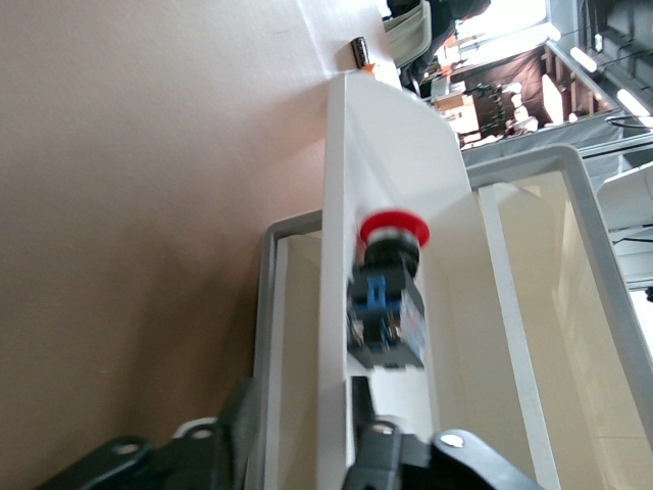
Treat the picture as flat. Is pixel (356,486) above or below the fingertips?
below
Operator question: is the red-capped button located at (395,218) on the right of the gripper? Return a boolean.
true
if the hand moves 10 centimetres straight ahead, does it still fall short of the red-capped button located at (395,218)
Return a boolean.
false
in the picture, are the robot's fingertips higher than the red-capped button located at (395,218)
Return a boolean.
false
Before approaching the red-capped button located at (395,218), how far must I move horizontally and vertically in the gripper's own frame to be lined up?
4.6 centimetres to the right, 7.4 centimetres up
